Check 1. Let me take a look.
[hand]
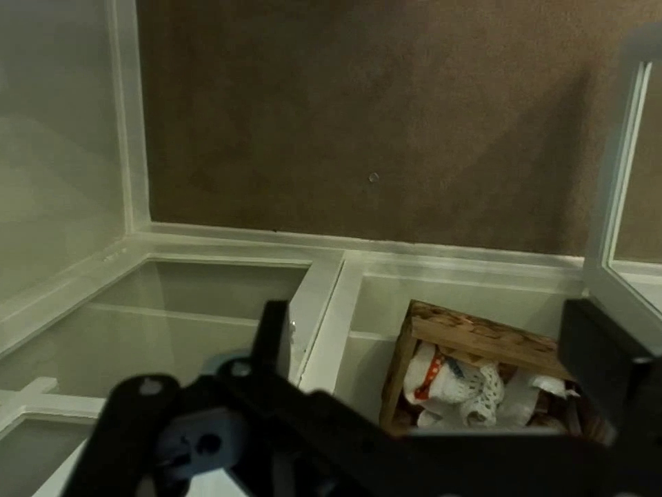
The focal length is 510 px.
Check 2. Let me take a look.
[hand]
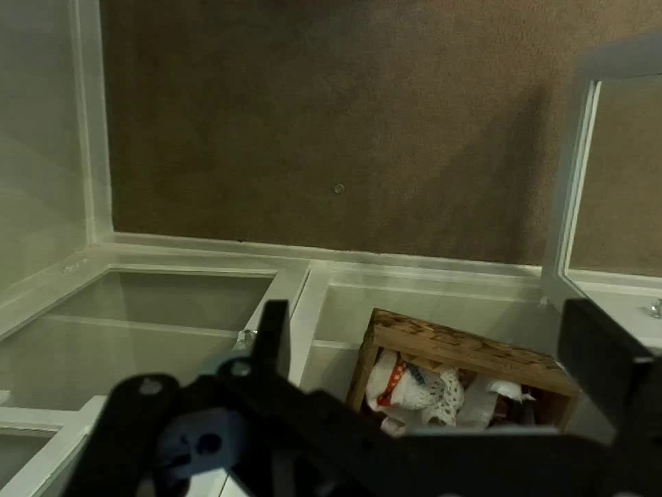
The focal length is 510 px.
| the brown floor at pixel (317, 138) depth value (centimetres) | 117.1 |
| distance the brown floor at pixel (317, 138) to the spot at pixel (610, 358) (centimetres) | 108.3 |
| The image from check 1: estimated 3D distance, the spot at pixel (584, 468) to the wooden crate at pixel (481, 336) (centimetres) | 65.3 |
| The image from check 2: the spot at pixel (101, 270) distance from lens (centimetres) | 111.1 |
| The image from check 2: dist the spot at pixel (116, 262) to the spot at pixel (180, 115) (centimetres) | 37.2 |
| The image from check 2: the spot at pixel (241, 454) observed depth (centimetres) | 11.6 |
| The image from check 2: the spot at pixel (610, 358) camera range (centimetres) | 13.2 |
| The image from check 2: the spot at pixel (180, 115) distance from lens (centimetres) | 119.1 |
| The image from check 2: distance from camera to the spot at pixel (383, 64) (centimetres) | 110.6 |
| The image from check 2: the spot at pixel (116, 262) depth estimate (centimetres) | 116.0 |
